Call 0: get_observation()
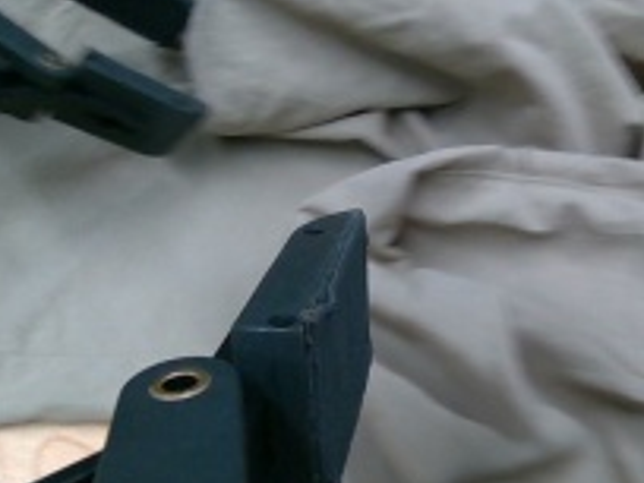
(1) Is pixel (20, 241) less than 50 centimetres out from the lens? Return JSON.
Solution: {"estimate": true}
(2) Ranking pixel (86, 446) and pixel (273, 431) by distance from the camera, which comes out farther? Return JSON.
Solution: {"estimate": "pixel (86, 446)"}
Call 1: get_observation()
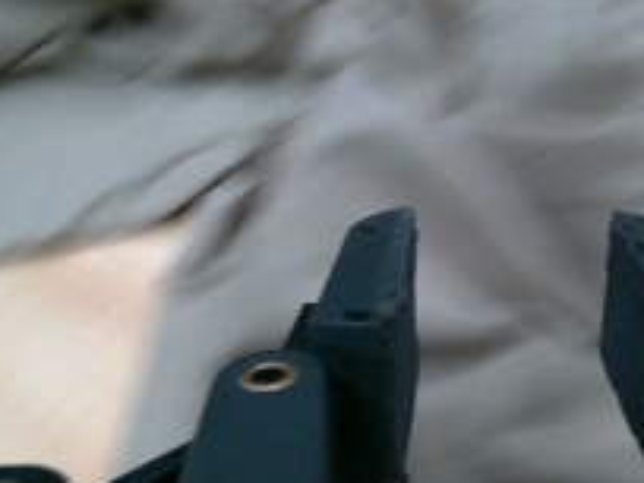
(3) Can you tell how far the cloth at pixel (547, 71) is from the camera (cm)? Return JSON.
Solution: {"estimate_cm": 27.0}
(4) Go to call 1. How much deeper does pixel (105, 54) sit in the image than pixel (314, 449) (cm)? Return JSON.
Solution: {"estimate_cm": 26.1}
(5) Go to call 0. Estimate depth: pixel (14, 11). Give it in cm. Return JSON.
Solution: {"estimate_cm": 29.6}
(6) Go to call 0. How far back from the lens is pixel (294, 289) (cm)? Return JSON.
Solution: {"estimate_cm": 8.3}
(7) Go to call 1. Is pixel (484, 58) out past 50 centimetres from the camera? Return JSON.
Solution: {"estimate": false}
